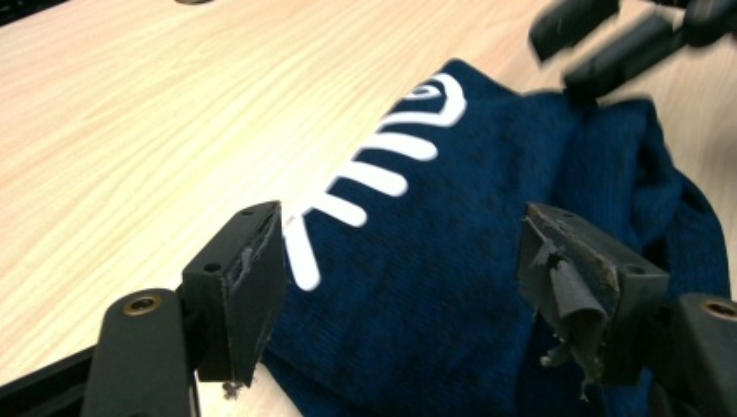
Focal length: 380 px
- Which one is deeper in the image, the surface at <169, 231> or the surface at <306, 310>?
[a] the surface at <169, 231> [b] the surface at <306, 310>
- a
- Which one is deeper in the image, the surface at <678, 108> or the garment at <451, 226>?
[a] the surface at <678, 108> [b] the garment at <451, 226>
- a
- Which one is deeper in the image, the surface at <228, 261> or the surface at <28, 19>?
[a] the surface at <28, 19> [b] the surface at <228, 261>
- a
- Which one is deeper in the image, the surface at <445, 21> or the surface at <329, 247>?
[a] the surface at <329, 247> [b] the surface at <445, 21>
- b
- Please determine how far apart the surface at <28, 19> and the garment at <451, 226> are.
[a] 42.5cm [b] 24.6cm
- a
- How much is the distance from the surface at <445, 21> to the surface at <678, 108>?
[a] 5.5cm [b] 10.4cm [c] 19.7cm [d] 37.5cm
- c
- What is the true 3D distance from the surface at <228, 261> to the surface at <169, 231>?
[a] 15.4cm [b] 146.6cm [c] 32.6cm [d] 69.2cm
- a
